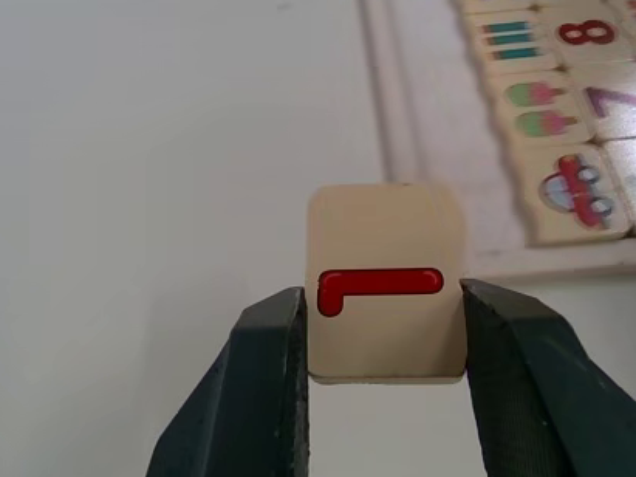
In terms of depth, which comes first from the camera: point column 573, row 54 or point column 407, row 254?
Answer: Point column 407, row 254
Give the depth of point column 573, row 374 relative to the camera.
Answer: 2.7 in
Can you estimate how far point column 242, row 335 is from point column 184, row 440?
Answer: 0.6 in
Judge whether point column 209, row 386 lies more than 6 in away from the camera. Return a boolean.
Answer: False
